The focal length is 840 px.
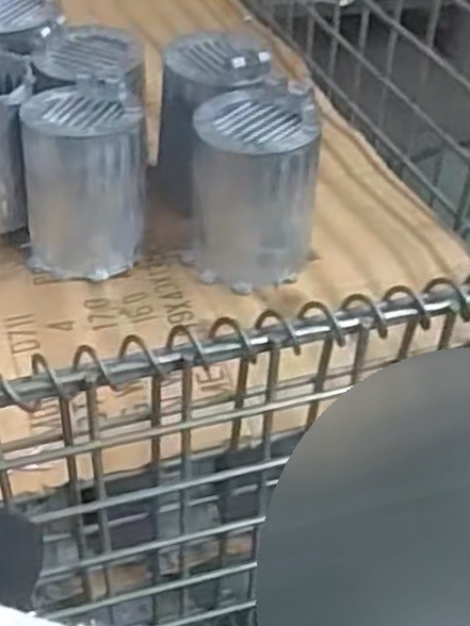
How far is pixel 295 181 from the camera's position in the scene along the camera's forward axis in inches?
22.38

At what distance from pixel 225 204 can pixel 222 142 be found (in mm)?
50

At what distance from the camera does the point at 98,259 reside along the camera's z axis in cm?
60.7

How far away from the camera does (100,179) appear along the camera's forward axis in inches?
22.15

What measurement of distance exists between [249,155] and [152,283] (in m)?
0.127

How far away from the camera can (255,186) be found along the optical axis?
0.561m

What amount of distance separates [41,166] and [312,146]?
0.600ft

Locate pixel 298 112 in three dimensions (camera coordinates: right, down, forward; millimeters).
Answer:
(41, -133, 573)

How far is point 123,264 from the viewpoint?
24.33 inches

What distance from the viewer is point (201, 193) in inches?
23.19

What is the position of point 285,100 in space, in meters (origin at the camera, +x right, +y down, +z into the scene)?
(0.033, -0.144, 0.586)

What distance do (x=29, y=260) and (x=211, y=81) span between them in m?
0.185

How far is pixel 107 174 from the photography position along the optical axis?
0.563 metres

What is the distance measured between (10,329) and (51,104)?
16.2cm

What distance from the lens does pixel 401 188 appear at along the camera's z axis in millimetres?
703

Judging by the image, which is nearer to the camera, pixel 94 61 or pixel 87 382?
pixel 87 382

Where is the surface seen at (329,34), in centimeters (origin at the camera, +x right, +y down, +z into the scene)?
(8.4, -25.3, 79.3)

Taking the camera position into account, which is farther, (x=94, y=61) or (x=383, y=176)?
(x=383, y=176)

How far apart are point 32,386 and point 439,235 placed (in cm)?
37.3

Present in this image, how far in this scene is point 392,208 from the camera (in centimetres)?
68.2

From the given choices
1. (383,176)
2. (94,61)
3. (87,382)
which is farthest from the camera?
(383,176)

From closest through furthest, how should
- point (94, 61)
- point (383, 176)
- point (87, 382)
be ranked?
point (87, 382) < point (94, 61) < point (383, 176)
